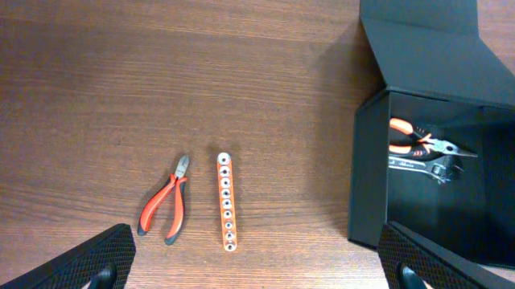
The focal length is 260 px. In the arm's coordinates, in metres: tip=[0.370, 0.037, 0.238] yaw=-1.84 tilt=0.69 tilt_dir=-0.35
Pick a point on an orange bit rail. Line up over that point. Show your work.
Orange bit rail: pixel (225, 202)
Spot straight below the gripper: (243, 215)
Error right in the picture ≈ -0.023 m
Error up in the picture ≈ 0.015 m
Picture right, in the arm's axes = (cos(yaw), sin(yaw)) = (cos(-1.84), sin(-1.84)) = (-0.266, -0.964)
Picture up, in the arm's axes = (-sin(yaw), cos(yaw)) = (0.964, -0.266)
Move = error right · picture right + error up · picture up = -0.023 · (-0.266, -0.964) + 0.015 · (0.964, -0.266) = (0.021, 0.018) m
Target = tip + move = (0.370, 0.037) + (0.021, 0.018) = (0.391, 0.055) m
Distance to move = √(0.021² + 0.018²) = 0.028 m
Lined up to begin with (within 0.02 m)? 0.028 ≥ 0.02, so no
